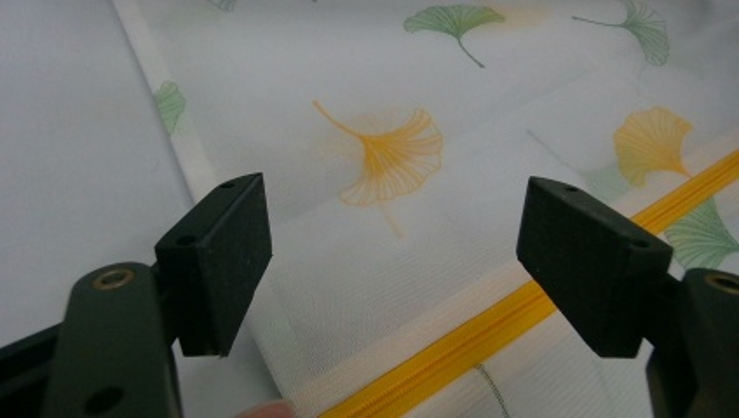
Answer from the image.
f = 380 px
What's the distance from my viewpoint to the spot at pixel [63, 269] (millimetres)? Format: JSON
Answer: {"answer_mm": 125}
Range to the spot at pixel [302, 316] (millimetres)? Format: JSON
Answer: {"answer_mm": 121}
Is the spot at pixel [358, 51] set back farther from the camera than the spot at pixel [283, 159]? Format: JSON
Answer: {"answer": true}
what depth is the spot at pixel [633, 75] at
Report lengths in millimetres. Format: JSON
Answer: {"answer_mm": 197}
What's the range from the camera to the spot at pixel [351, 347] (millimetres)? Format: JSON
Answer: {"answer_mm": 118}
